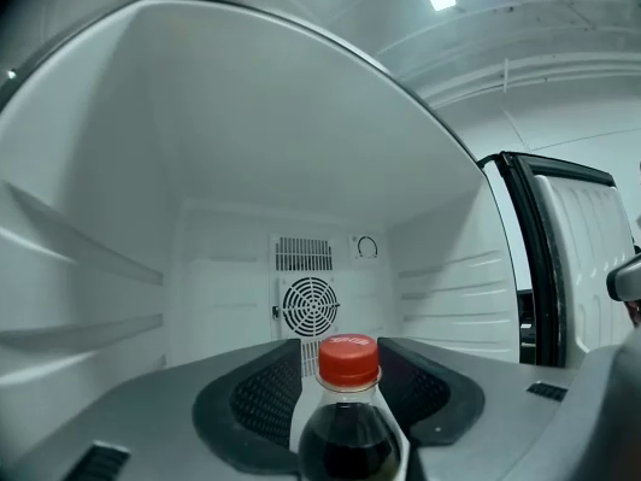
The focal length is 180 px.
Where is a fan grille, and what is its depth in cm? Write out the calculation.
Pixel: (309, 306)
Edge pixels: (310, 277), (310, 336)
Size in pixels = 336 - 277 = 59 px
Real size ≈ 8.3 cm
Depth = focal length · real size / size in pixels = 180 · 8.3 / 59 = 25.3 cm
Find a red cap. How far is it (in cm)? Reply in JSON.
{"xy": [346, 368], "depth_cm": 7.9}
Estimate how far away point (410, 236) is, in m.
0.319
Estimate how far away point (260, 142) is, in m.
0.126
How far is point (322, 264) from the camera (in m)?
0.276
